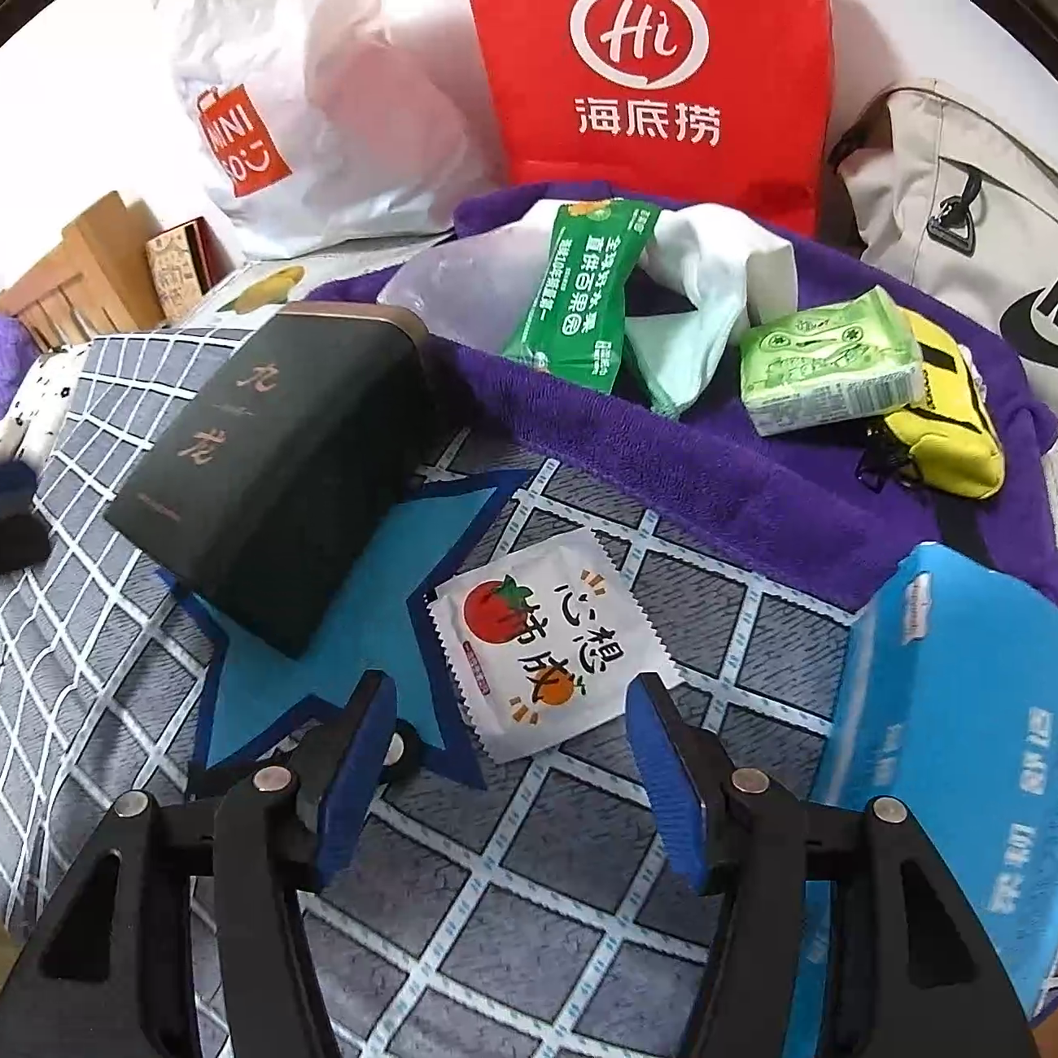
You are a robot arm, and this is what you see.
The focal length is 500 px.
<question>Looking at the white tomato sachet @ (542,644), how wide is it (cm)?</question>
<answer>6.2 cm</answer>
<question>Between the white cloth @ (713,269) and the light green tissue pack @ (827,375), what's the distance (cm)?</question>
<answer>6.0 cm</answer>
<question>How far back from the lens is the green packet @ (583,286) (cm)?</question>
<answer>19.4 cm</answer>
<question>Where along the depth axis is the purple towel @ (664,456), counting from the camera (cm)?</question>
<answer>15.2 cm</answer>
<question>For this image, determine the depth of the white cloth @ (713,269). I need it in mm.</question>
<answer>160 mm</answer>
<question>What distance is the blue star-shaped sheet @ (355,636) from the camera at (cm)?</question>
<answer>16.8 cm</answer>
